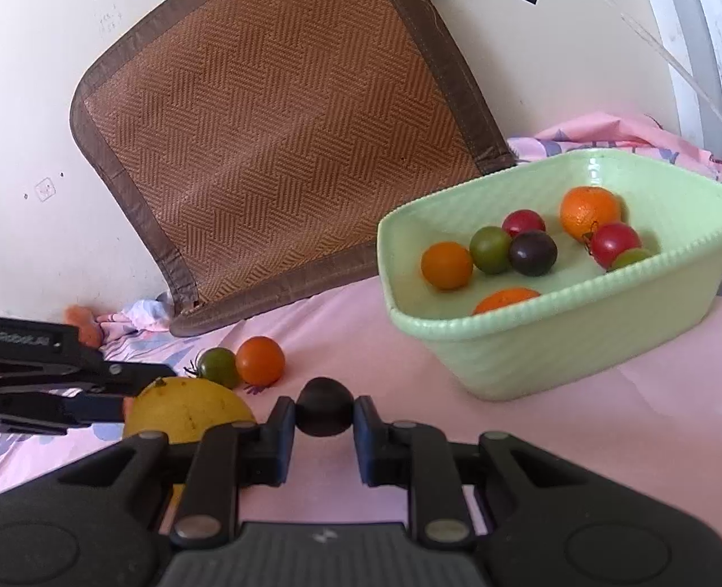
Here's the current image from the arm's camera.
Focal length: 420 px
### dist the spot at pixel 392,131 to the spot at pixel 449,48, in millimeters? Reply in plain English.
The distance is about 97 millimeters.

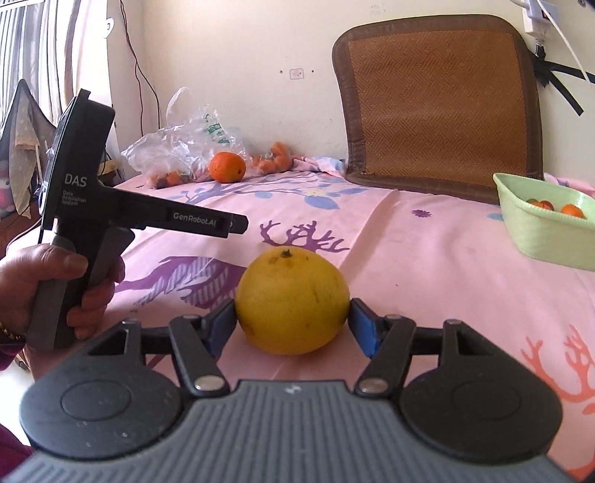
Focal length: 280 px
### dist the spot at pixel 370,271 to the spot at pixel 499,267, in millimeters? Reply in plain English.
The distance is about 119 millimeters.

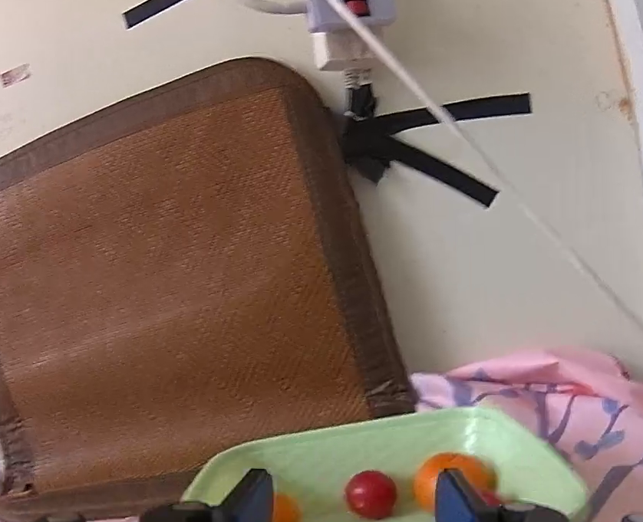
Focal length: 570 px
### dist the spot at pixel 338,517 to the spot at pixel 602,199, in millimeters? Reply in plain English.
The distance is about 350 millimeters.

